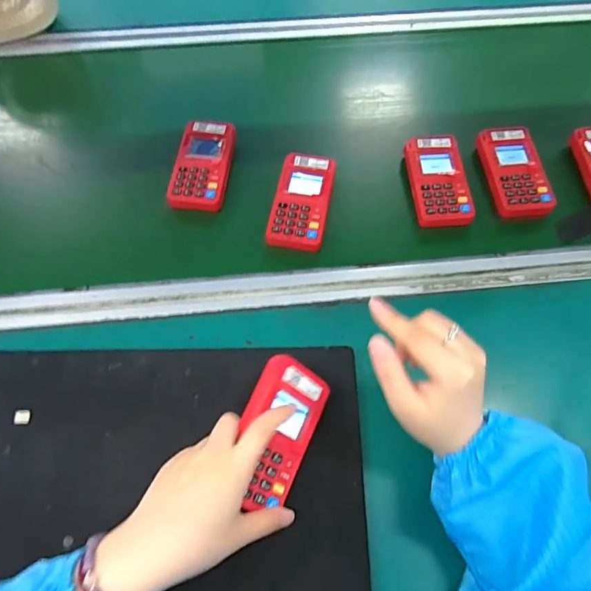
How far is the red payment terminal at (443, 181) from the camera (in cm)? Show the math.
Endpoints: (427, 136), (449, 227)
Real size ≈ 11.0 cm
Apparent size = √((449 − 427)² + (227 − 136)²) = 94 px
Focal length ≈ 450 px
Distance = focal length × real size ÷ apparent size = 450 × 11.0 ÷ 94 = 52.7 cm
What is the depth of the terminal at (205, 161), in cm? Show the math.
Endpoints: (210, 121), (192, 210)
Real size ≈ 10.8 cm
Apparent size = √((210 − 192)² + (210 − 121)²) = 91 px
Distance = focal length × real size ÷ apparent size = 450 × 10.8 ÷ 91 = 53.4 cm
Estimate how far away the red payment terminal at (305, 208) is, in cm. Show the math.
Endpoints: (310, 155), (291, 249)
Real size ≈ 11.0 cm
Apparent size = √((310 − 291)² + (249 − 155)²) = 96 px
Distance = focal length × real size ÷ apparent size = 450 × 11.0 ÷ 96 = 51.6 cm
